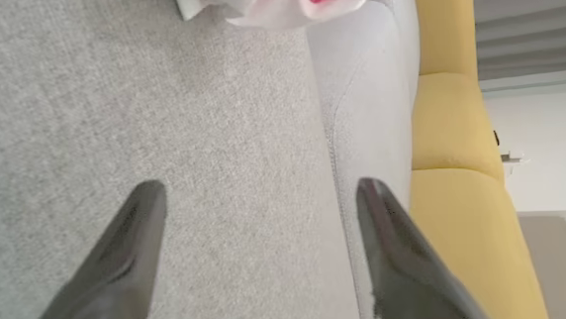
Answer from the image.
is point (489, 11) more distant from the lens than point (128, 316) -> Yes
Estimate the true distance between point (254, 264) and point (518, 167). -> 236.5 centimetres
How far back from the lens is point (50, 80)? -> 12.1 centimetres
